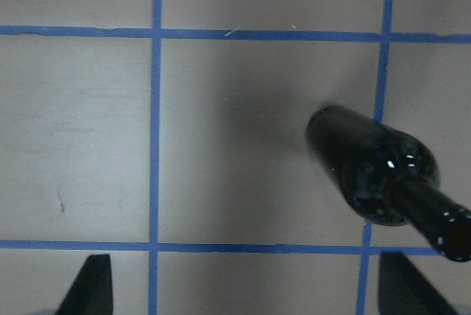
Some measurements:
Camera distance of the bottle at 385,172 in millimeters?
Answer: 305 millimetres.
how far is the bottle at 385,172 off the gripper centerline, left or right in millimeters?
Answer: Right by 111 millimetres.
